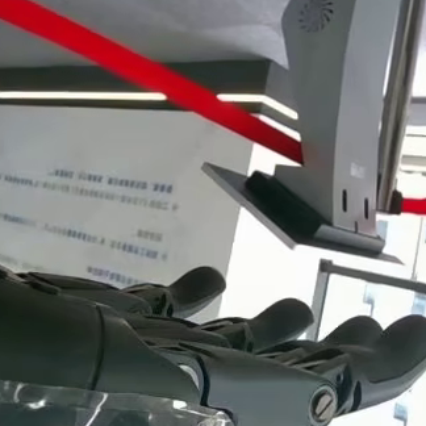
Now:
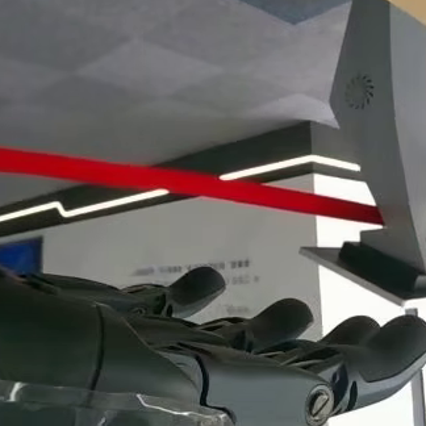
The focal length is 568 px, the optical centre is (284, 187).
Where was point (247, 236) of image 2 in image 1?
[177, 162]
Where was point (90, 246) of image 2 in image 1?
[15, 135]
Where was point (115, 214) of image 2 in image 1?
[48, 107]
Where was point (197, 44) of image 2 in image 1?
out of view
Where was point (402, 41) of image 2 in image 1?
out of view
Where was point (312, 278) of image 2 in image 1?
[232, 220]
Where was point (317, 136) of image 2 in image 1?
[273, 78]
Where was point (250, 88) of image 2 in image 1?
[216, 4]
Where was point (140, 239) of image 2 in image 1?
[67, 139]
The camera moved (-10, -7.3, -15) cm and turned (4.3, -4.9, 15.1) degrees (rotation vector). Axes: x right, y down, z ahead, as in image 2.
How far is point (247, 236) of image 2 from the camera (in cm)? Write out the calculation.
Same point in image 1: (177, 162)
Lens distortion: small
Without the rotation = (177, 162) rotated by (-4.3, 4.9, -15.1) degrees = (229, 226)
Parallax in x = 229 - 247 = -18 px
Pixels from centre = 229 - 284 = -55 px
Depth = (focal length × move right - pixels from centre × move ahead) / parallax = (568 × (-10) - (-55) × (-15)) / (-18) = (-5680 - 825) / (-18) = -6505 / (-18) = 361.4 cm
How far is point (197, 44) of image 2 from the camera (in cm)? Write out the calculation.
Same point in image 1: out of view, so can't triangulate
Estimated depth ≈ 233.8 cm
